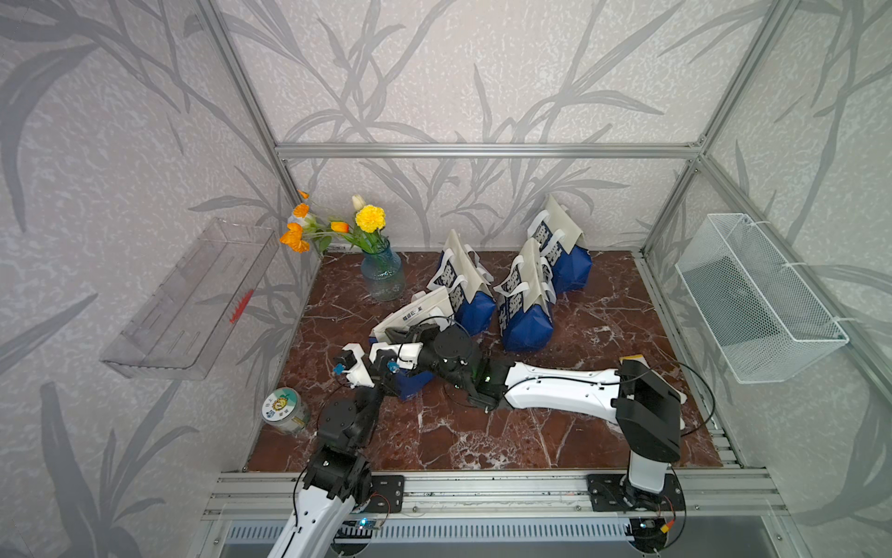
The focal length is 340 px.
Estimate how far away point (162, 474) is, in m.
0.638
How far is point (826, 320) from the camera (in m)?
0.616
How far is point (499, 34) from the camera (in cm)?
77.5
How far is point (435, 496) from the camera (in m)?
0.762
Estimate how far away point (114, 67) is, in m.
0.549
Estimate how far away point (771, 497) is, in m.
0.756
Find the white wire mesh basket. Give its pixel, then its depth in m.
(778, 335), 0.609 m
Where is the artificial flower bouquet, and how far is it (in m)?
(303, 227), 0.932 m
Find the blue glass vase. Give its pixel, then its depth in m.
(383, 275), 1.010 m
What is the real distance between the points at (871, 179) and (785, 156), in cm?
18.2
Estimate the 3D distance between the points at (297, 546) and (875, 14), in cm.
127.0
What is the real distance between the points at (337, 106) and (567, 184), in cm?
69.1
